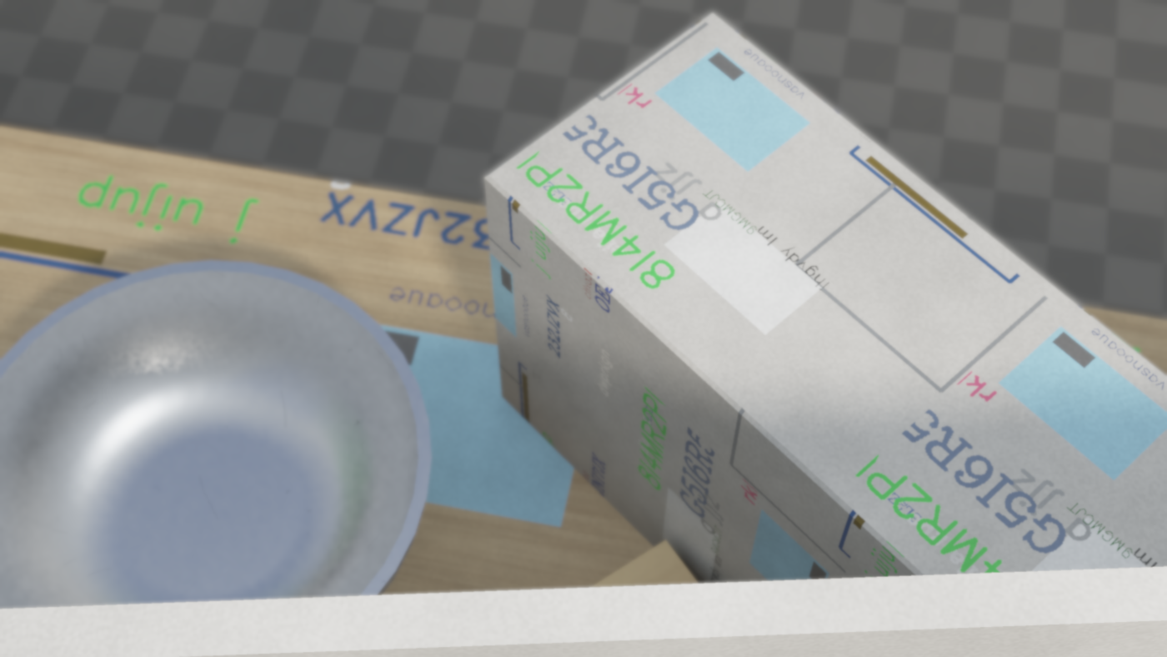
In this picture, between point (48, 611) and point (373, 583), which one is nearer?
point (48, 611)

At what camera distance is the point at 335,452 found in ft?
1.344

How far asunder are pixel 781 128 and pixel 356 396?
0.129m

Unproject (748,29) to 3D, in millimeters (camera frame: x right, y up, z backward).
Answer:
(153, 278, -1555)

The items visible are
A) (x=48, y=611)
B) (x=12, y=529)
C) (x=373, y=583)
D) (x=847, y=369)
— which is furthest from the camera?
(x=12, y=529)

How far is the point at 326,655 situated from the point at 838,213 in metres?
0.162

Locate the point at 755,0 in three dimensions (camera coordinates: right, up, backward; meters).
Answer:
(0.162, 0.309, -1.573)

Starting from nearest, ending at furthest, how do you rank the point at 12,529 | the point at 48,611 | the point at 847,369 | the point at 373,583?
the point at 48,611 < the point at 847,369 < the point at 373,583 < the point at 12,529

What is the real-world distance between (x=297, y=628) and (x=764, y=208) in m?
0.156

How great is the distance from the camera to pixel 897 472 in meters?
0.307

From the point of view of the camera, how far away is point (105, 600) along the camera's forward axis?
39.0 centimetres

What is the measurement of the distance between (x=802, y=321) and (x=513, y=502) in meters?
0.113

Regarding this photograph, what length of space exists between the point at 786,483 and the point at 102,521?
6.96 inches

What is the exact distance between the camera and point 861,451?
0.309m

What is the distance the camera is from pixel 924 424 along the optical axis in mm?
312

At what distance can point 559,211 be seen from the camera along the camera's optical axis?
0.337 metres

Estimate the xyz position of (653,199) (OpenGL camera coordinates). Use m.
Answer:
(0.014, 0.026, -0.338)

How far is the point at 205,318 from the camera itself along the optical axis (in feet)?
1.361

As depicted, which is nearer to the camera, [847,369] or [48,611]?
[48,611]

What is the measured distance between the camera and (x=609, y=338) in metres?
0.342

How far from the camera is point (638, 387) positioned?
0.347 m

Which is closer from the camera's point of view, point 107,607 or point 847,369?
point 107,607

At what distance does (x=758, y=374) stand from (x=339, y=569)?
0.127m
